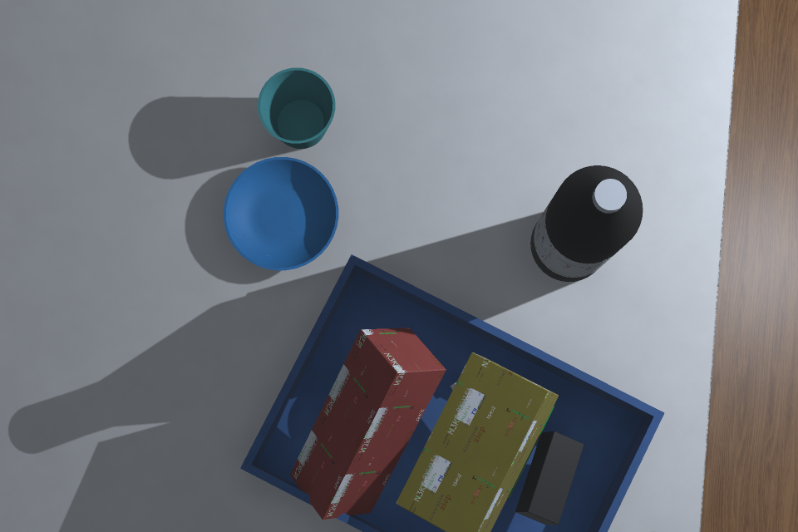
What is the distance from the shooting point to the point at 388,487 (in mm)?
1602

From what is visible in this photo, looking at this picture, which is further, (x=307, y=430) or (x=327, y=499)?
(x=307, y=430)

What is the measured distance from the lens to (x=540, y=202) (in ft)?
5.413

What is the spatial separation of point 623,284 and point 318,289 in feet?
1.141

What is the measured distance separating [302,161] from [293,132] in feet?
0.155

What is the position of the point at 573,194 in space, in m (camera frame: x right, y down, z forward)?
(0.169, -0.070, 1.388)

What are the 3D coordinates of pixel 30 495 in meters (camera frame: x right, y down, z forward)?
(-0.412, 0.256, 1.601)

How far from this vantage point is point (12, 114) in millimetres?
1658

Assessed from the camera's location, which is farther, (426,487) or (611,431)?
(611,431)

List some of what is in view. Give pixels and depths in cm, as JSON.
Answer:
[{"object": "cup", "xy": [297, 106], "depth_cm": 165.8}, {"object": "bowl", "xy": [281, 214], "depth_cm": 164.1}]

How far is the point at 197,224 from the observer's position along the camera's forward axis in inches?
64.68

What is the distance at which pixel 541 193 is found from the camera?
65.01 inches

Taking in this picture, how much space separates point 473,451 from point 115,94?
1.945 feet

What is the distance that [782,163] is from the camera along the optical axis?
2313 mm

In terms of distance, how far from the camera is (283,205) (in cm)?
164.3

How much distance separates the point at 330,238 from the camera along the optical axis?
1.614 meters

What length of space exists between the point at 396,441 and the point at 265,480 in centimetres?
15.1
